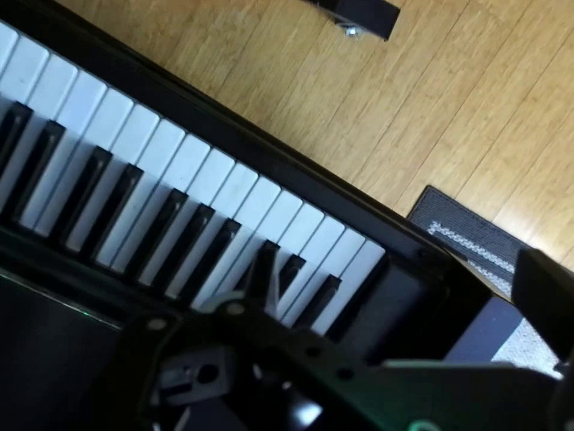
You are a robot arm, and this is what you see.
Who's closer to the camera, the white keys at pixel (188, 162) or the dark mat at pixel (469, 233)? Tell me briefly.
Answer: The closer one is the white keys.
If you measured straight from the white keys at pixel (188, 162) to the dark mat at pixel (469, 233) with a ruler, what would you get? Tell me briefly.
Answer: ~102.5 cm
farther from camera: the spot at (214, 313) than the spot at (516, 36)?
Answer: No
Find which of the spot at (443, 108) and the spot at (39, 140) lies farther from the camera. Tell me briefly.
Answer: The spot at (443, 108) is the farther one.
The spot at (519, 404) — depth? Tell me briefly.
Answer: It's 8.2 cm away.
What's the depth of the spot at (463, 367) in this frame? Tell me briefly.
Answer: Depth: 9.4 cm.
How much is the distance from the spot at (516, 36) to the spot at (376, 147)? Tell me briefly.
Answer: Just about 45.6 cm.
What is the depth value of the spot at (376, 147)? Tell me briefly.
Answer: The camera is 118.4 cm from the spot at (376, 147).
